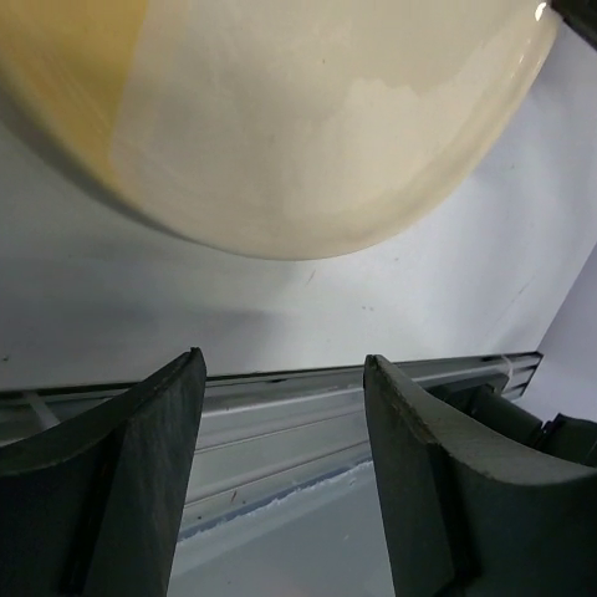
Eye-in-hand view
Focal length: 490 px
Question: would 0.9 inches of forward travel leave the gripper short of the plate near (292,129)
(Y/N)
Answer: Y.

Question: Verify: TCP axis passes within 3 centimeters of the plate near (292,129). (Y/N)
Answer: N.

